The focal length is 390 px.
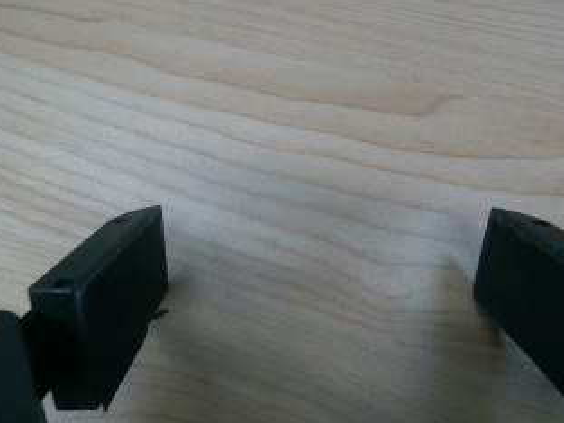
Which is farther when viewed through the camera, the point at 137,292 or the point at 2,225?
the point at 2,225

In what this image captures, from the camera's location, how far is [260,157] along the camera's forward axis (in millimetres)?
122

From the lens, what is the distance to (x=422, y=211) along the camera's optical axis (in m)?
0.113

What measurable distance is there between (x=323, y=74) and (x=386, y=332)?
0.292 ft

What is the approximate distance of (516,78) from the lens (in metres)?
0.136

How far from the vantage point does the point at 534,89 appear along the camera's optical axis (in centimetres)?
13.4

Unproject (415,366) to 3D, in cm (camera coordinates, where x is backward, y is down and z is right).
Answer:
(-9.4, 3.7, 3.2)

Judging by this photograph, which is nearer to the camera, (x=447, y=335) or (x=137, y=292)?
(x=137, y=292)

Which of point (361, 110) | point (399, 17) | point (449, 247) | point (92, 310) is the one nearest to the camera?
point (92, 310)

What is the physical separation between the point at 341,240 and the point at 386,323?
2.5cm

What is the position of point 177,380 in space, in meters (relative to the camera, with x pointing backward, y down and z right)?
(-0.093, 0.040, -0.025)

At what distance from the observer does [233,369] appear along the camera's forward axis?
0.094m

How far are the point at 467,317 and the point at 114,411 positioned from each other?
8.9 cm

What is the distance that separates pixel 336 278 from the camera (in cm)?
10.4

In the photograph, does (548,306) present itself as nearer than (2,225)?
Yes

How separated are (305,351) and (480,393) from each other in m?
0.042

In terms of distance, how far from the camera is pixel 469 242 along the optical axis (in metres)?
0.109

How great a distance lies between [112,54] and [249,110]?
0.058m

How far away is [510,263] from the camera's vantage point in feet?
0.260

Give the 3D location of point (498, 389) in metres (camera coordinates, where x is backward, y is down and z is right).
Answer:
(-0.092, 0.042, 0.051)

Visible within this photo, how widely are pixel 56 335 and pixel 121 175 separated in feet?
0.224

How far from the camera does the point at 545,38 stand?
0.475 ft

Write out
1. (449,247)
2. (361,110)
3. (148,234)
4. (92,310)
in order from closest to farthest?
1. (92,310)
2. (148,234)
3. (449,247)
4. (361,110)
